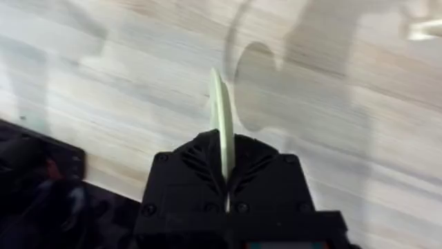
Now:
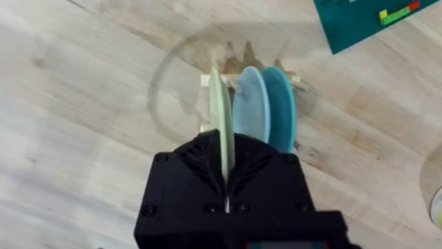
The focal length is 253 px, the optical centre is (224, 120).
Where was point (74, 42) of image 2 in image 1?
out of view
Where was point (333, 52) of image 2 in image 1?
out of view
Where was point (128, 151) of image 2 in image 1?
[307, 74]
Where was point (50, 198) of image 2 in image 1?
hidden
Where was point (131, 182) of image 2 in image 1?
[310, 111]
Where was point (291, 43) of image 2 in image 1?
out of view
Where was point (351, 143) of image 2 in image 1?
out of view
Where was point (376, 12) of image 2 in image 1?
out of view
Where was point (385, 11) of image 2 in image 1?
out of view
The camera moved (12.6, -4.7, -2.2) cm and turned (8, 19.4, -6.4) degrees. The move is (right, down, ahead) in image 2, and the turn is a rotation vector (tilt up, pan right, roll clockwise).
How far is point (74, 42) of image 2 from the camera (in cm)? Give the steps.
In image 1: out of view, so can't triangulate
Estimated depth ≈ 30.1 cm
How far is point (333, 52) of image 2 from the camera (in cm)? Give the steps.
In image 1: out of view, so can't triangulate
Estimated depth ≈ 32.7 cm
